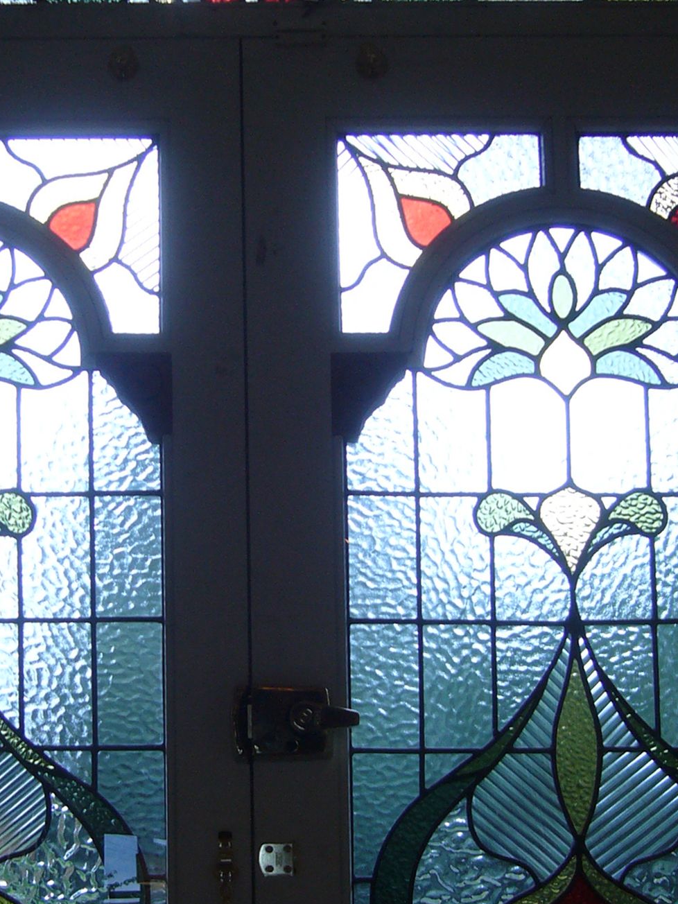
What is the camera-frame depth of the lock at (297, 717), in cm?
195.2
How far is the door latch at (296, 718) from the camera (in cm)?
195.2
